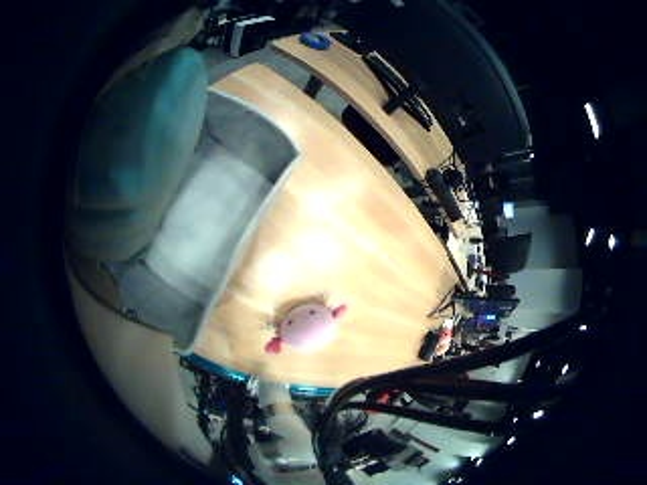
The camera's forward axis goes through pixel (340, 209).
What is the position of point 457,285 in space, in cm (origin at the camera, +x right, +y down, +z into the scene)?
(96.8, 51.3, 93.6)

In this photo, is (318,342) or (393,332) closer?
(318,342)

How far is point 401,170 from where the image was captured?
1770 millimetres

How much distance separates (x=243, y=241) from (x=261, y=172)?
193 millimetres

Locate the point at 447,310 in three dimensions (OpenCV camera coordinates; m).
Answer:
(0.810, 0.645, 0.834)

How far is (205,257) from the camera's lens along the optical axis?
235 millimetres

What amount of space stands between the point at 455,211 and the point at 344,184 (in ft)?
1.72

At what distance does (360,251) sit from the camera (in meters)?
0.43

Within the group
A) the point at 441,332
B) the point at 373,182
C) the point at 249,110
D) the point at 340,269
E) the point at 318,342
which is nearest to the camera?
the point at 249,110

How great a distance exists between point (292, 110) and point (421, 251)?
70.4 centimetres

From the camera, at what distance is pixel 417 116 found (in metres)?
0.54

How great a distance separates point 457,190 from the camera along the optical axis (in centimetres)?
71.1

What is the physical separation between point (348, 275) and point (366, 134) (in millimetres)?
836

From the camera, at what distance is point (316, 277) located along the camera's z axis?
1.183 ft

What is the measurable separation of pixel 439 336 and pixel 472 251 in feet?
2.11

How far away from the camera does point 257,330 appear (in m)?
0.28

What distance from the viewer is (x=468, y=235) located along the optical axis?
1.07m

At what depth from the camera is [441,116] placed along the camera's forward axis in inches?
28.41

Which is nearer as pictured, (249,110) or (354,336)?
(249,110)

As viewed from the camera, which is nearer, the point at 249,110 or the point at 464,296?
the point at 249,110

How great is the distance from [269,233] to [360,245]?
0.25 m

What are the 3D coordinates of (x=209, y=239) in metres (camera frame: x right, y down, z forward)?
(-0.255, 0.035, 0.243)

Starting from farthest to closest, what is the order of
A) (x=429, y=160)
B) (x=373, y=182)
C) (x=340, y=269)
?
(x=429, y=160) → (x=373, y=182) → (x=340, y=269)
